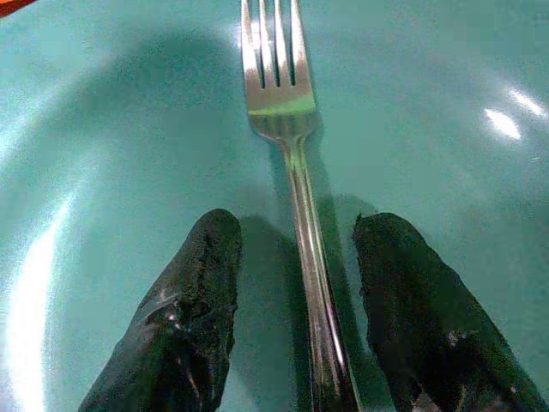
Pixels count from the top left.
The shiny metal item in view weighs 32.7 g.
depth of the spot at (26, 112)
Answer in a sentence. Answer: Looking through the camera, the spot at (26, 112) is about 10.3 centimetres away.
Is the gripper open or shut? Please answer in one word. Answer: Open
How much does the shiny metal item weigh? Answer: The shiny metal item weighs 32.7 g.
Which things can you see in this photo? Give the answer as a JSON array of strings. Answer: ["silver fork", "two black gripper fingers", "shiny teal surface"]
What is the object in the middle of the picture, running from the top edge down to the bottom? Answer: It is a silver metal fork.
